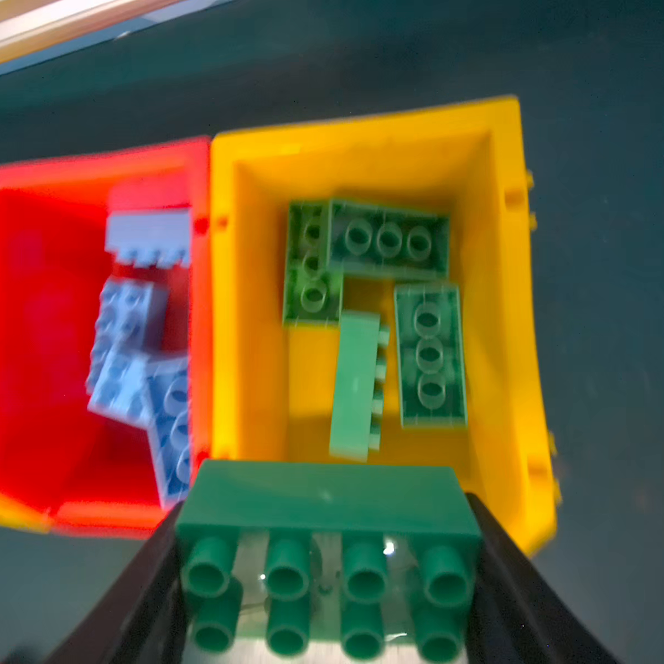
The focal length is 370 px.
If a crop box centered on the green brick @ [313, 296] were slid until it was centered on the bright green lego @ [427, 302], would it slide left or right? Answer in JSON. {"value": "right"}
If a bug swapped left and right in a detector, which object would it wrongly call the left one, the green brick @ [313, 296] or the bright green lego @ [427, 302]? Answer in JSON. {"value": "the bright green lego"}
